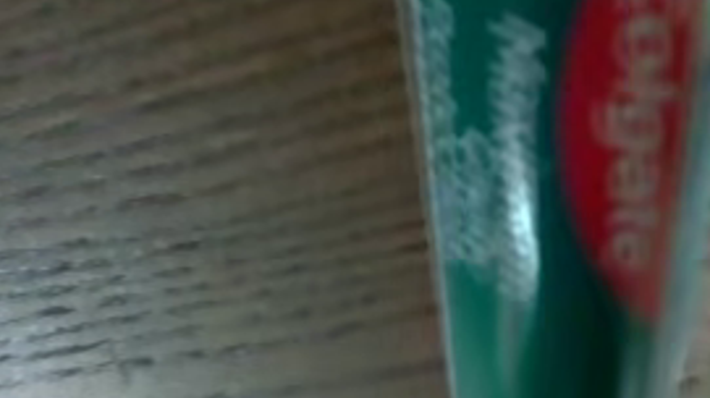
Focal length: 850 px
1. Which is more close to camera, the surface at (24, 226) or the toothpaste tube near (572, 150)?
The toothpaste tube near (572, 150) is closer.
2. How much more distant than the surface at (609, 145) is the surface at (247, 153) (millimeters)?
That's about 21 millimeters.
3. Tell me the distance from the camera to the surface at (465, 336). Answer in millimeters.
74 millimeters, roughly.
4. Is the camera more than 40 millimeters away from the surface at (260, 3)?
yes
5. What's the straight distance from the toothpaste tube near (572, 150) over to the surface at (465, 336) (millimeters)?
I'd say 20 millimeters.
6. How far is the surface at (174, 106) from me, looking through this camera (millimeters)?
It's 84 millimeters away.
